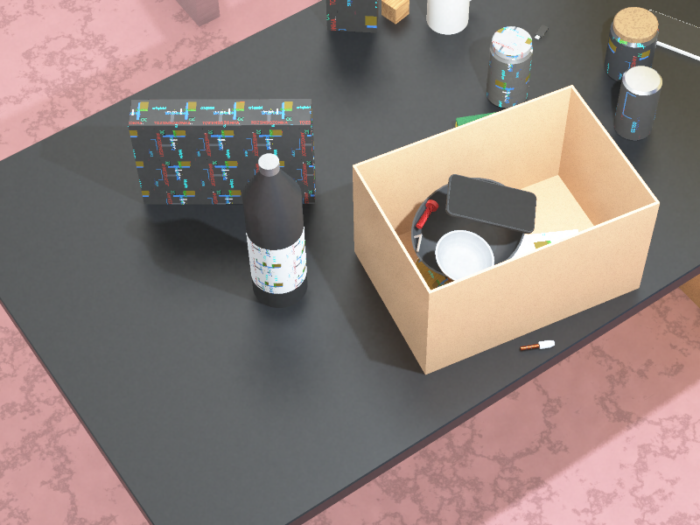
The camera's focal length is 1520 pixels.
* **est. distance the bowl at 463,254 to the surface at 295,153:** 1.1 feet.
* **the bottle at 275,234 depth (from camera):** 7.4 feet.
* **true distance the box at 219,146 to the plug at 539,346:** 1.9 feet.
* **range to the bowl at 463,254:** 7.5 feet.
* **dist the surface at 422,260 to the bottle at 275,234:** 0.8 feet.
